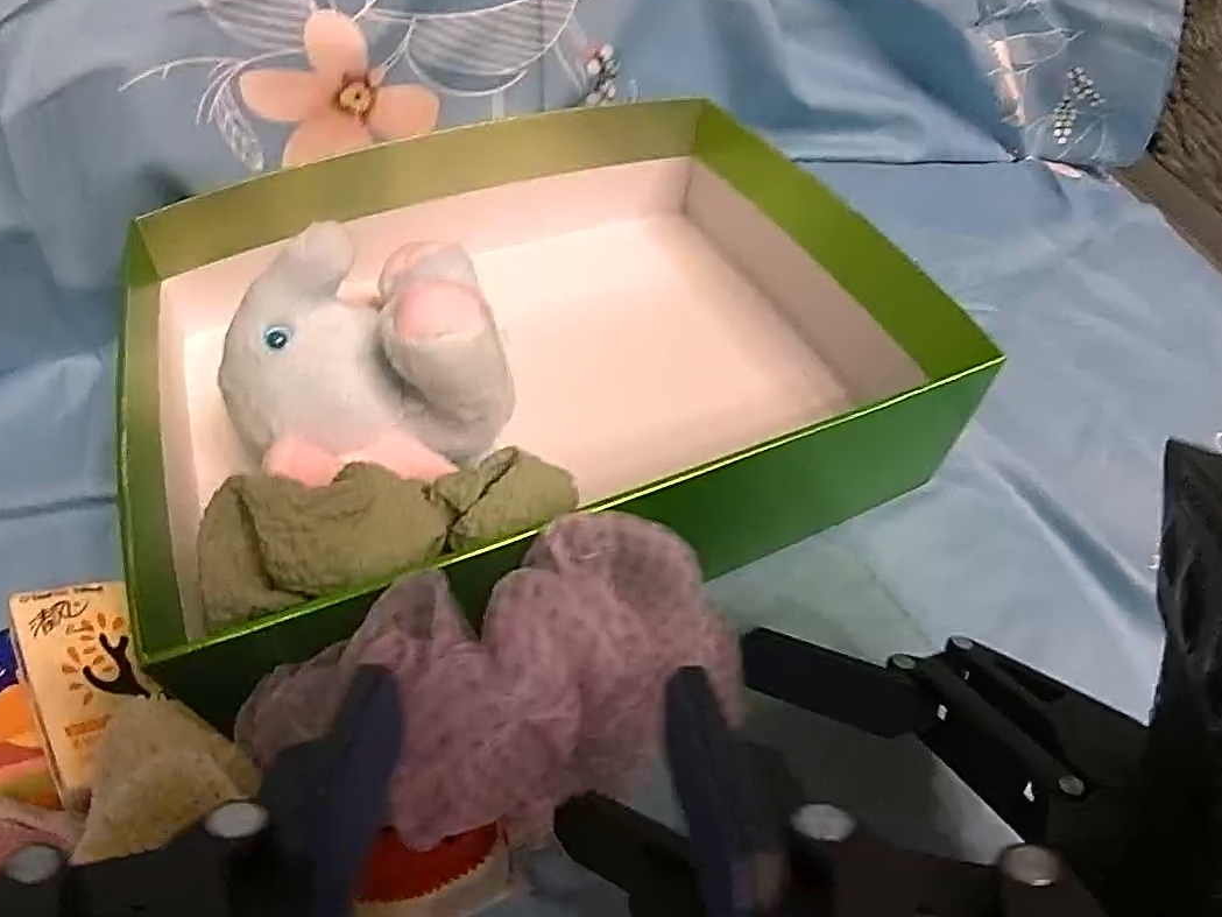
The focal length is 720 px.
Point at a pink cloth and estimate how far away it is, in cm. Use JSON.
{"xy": [524, 718], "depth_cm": 11.9}
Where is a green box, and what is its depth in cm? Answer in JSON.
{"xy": [854, 308], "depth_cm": 26.3}
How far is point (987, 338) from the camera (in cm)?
20.4
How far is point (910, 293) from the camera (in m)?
0.231
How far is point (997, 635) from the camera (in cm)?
22.4
